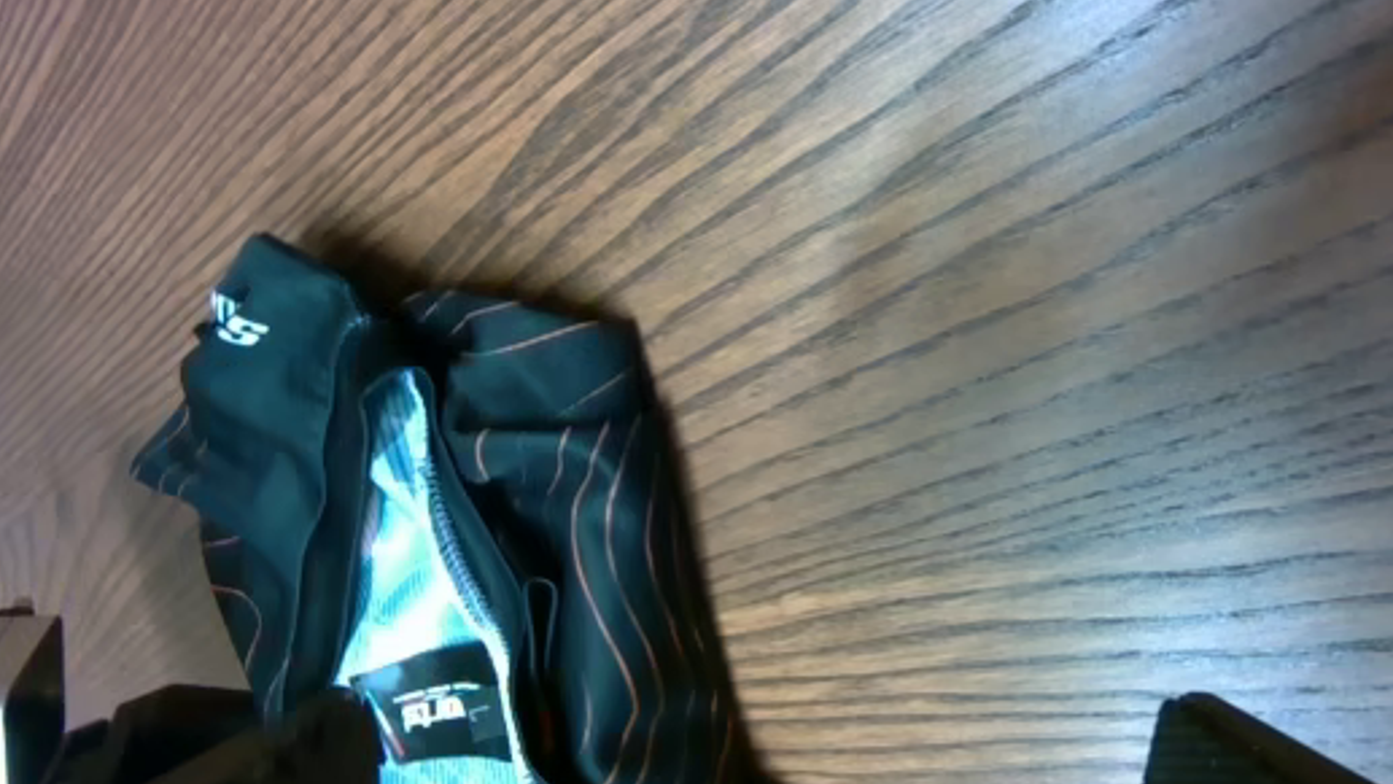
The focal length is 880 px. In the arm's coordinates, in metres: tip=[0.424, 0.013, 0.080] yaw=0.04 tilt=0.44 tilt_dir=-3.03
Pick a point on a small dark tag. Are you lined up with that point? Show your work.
Small dark tag: at (432, 693)
Going straight down, the gripper lands at: (963, 416)
Gap right in the image ~ -0.121 m
Gap up in the image ~ -0.091 m
Image right, in the arm's axes = (cos(yaw), sin(yaw)) = (cos(0.04), sin(0.04)) = (0.999, 0.040)
Image up, in the arm's axes = (-sin(yaw), cos(yaw)) = (-0.040, 0.999)
Move = gap right * image right + gap up * image up = -0.121 * (0.999, 0.040) + (-0.091) * (-0.040, 0.999) = (-0.117, -0.096) m
Target = tip + move = (0.424, 0.013) + (-0.117, -0.096) = (0.307, -0.083) m
Length of the move = sqrt((-0.117)**2 + (-0.096)**2) = 0.151 m
Lined up (within 0.02 m)? 0.151 >= 0.02, so no
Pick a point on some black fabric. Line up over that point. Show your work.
Black fabric: at (559, 488)
Going straight down, the gripper lands at: (963, 416)
Gap right in the image ~ -0.084 m
Gap up in the image ~ -0.029 m
Image right, in the arm's axes = (cos(yaw), sin(yaw)) = (cos(0.04), sin(0.04)) = (0.999, 0.040)
Image up, in the arm's axes = (-sin(yaw), cos(yaw)) = (-0.040, 0.999)
Move = gap right * image right + gap up * image up = -0.084 * (0.999, 0.040) + (-0.029) * (-0.040, 0.999) = (-0.083, -0.032) m
Target = tip + move = (0.424, 0.013) + (-0.083, -0.032) = (0.341, -0.019) m
Length of the move = sqrt((-0.083)**2 + (-0.032)**2) = 0.089 m
Already lined up (within 0.02 m)? 0.089 >= 0.02, so no
